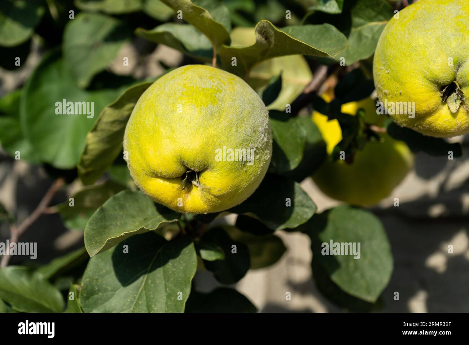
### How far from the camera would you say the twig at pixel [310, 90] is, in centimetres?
49.1 cm.

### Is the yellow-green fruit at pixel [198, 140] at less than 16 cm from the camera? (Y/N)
N.

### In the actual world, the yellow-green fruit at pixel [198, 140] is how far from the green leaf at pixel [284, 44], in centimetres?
8.7 cm.

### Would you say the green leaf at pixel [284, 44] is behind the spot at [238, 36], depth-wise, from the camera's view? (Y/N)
N.

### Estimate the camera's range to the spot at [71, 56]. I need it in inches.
22.6 in.

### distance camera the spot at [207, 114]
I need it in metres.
0.346 m.

